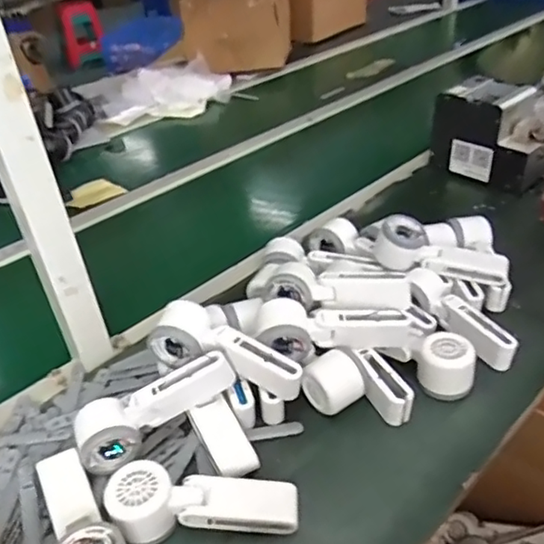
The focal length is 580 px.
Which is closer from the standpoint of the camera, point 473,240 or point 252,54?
point 473,240

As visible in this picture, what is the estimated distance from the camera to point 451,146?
3.406 feet

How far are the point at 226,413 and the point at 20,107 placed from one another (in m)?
0.354

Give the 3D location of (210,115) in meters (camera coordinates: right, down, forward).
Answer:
(-0.167, -0.424, 1.559)

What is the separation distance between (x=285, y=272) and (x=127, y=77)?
1.105 metres

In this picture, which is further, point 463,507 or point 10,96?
point 463,507

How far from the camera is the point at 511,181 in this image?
98.7cm

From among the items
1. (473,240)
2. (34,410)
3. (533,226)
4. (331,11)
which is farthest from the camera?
(331,11)

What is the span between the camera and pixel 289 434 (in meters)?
0.600

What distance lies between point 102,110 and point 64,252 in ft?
3.118

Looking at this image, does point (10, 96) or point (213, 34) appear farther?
point (213, 34)

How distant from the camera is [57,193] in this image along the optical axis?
22.55 inches

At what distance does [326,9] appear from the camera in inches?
77.39

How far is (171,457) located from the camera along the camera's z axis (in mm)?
586

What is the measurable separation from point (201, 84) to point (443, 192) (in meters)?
0.806

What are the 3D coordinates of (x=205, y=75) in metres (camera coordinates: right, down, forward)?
(-0.179, -0.534, 1.559)

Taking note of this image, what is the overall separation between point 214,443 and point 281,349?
0.388ft

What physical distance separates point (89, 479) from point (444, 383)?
1.230 ft

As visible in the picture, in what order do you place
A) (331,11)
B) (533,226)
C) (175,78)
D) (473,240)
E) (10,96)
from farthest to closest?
(331,11) → (175,78) → (533,226) → (473,240) → (10,96)

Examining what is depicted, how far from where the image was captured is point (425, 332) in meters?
0.672

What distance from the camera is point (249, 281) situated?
0.762 meters

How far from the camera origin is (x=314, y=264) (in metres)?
0.791

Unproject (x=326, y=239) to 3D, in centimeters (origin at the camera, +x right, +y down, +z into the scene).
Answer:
(7.9, -4.7, 82.7)
